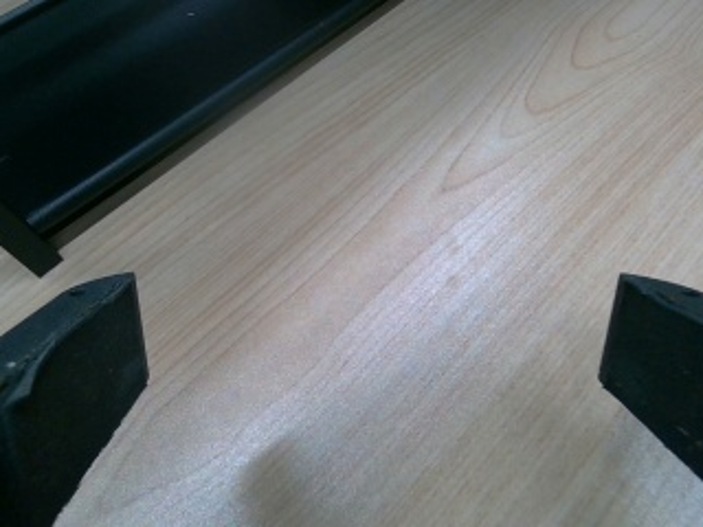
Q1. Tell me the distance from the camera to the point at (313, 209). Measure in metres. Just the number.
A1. 0.180

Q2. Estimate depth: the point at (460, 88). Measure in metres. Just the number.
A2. 0.212

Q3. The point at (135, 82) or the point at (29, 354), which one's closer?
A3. point at (29, 354)

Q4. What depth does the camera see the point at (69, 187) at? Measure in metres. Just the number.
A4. 0.187

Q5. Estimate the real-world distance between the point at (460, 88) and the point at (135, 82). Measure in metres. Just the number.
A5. 0.159

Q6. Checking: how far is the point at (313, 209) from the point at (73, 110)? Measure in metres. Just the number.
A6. 0.141

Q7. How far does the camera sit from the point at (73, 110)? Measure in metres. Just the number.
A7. 0.226

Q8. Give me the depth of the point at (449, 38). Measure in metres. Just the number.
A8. 0.237

